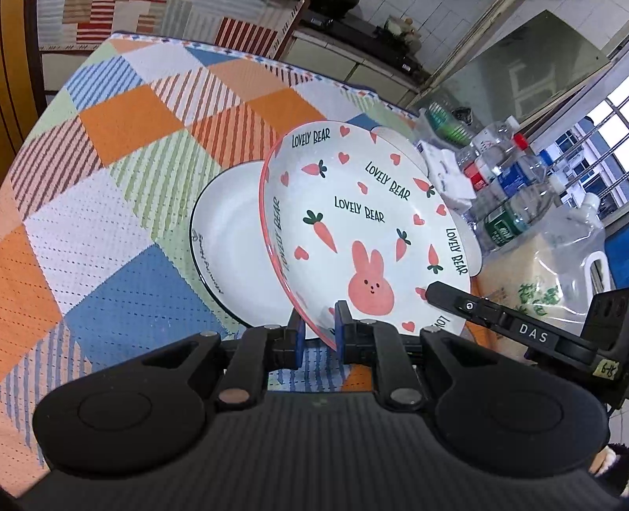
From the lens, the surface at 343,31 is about 43.2 in away.
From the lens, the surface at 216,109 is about 15.3 in away.
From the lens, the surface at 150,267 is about 9.8 in away.
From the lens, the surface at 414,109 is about 49.7 in away.
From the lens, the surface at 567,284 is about 12.7 in away.
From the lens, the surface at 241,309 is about 9.2 in away.
